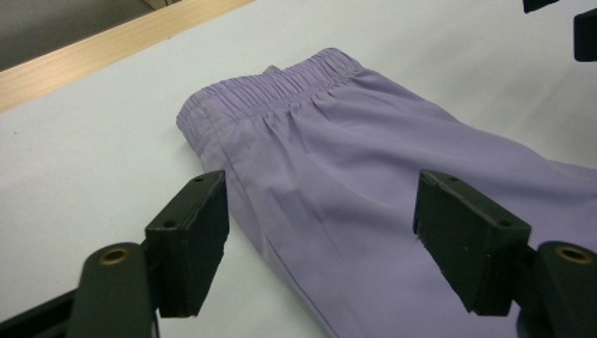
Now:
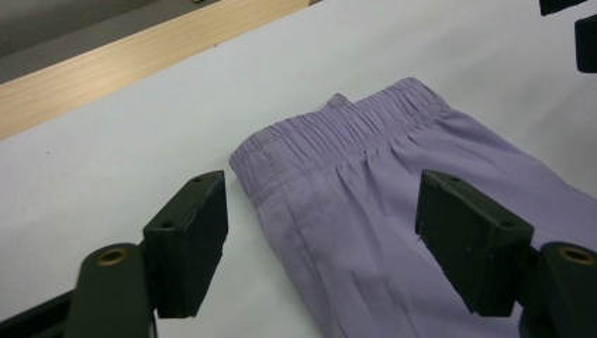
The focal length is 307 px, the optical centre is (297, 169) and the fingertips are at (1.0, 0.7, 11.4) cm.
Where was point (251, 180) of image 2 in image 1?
[193, 133]
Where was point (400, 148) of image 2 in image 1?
[320, 101]
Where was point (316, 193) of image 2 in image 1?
[244, 134]
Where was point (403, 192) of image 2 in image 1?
[318, 130]
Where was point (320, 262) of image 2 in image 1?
[248, 187]
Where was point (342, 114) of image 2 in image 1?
[271, 78]
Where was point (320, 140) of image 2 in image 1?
[249, 96]
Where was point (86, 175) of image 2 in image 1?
[52, 148]
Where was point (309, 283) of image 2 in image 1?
[242, 208]
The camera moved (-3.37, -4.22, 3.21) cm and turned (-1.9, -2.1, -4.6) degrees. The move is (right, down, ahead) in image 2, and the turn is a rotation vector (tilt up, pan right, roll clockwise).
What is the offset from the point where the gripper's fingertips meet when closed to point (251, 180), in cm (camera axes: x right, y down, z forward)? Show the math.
Same point in image 1: (193, 133)
Lens distortion: small
With the camera's turn undone = (193, 133) rotated by (1.9, 2.1, 4.6) degrees = (209, 115)
Parallax in y = 115 - 180 = -65 px
Pixels from centre = 115 - 169 = -54 px
Depth = (focal length * move down - pixels from centre * move ahead) / parallax = (307 * (-4.22) - (-54) * 3.21) / (-65) = (-1295.54 - (-173.34)) / (-65) = -1122.2 / (-65) = 17.3 cm
Right of the camera = (x - centre x) * depth / focal length = (251 - 297) * 17.3 / 307 = -2.6 cm
Down from the camera = (y - centre y) * depth / focal length = (180 - 169) * 17.3 / 307 = 0.6 cm
Offset = (right, down, depth) - fingertips = (-2.6, 0.6, 17.3) - (1.0, 0.7, 11.4) = (-3.6, -0.1, 5.9) cm
Would the fingertips close on that exact spot? no
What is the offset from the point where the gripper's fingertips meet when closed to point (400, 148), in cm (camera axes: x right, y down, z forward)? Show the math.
Same point in image 1: (320, 101)
Lens distortion: small
With the camera's turn undone = (320, 101) rotated by (1.9, 2.1, 4.6) degrees = (337, 93)
Parallax in x = 337 - 400 = -63 px
Pixels from centre = 337 - 297 = 40 px
Depth = (focal length * move right - pixels from centre * move ahead) / parallax = (307 * (-3.37) - 40 * 3.21) / (-63) = (-1034.59 - 128.4) / (-63) = -1162.99 / (-63) = 18.5 cm
Right of the camera = (x - centre x) * depth / focal length = (400 - 297) * 18.5 / 307 = 6.2 cm
Down from the camera = (y - centre y) * depth / focal length = (148 - 169) * 18.5 / 307 = -1.3 cm
Offset = (right, down, depth) - fingertips = (6.2, -1.3, 18.5) - (1.0, 0.7, 11.4) = (5.2, -2.0, 7.1) cm
Would the fingertips close on that exact spot? no
